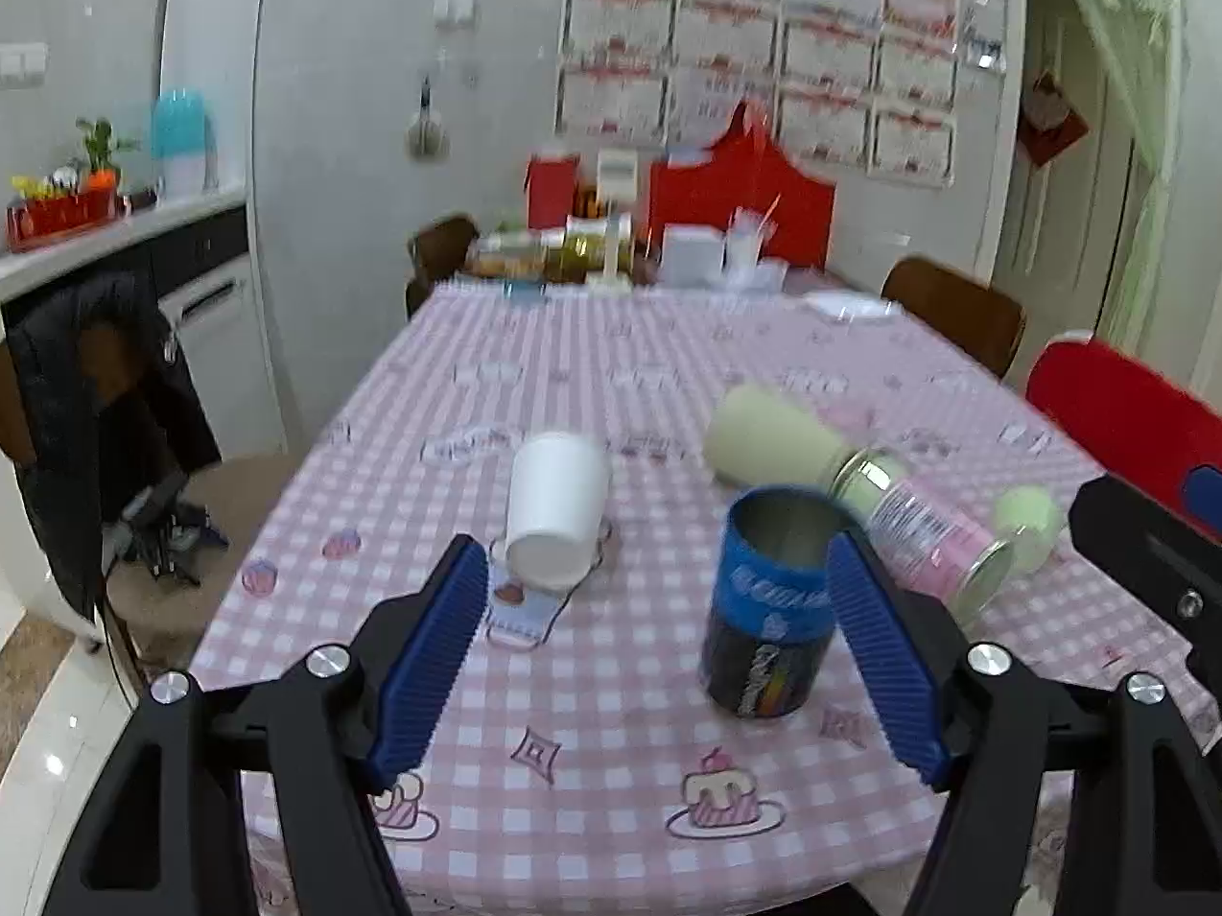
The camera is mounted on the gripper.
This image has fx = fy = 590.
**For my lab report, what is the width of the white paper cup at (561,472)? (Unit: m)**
0.059 m

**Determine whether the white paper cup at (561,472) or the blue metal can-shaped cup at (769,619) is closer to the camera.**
the blue metal can-shaped cup

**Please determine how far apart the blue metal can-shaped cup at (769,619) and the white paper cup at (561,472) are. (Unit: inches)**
7.0 in

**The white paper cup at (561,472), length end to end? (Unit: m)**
0.105 m

